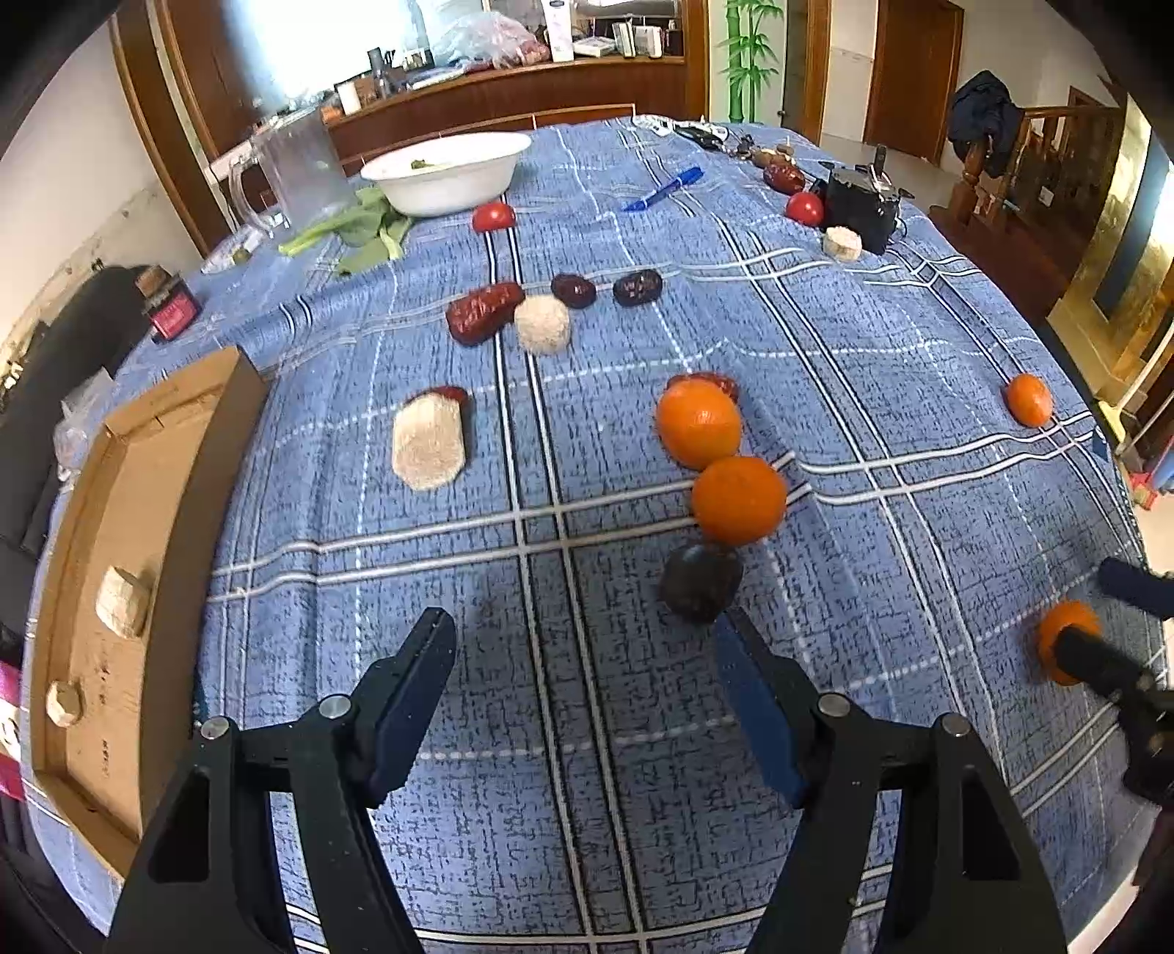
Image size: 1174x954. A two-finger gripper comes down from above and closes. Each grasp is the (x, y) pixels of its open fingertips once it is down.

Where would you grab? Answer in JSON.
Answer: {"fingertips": [[630, 269], [648, 321]]}

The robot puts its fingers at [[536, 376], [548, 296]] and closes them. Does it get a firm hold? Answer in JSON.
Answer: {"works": true}

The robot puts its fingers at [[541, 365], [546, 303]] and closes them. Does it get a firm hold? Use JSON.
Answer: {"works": true}

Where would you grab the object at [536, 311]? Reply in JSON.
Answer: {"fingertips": [[497, 342], [590, 323]]}

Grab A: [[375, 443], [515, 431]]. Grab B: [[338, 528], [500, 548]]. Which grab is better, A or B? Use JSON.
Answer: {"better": "A", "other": "misses"}

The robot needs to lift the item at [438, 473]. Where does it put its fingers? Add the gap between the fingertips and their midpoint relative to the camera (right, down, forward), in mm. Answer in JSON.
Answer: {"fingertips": [[378, 489], [493, 416]], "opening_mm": 58, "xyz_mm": [-63, -18, 181]}

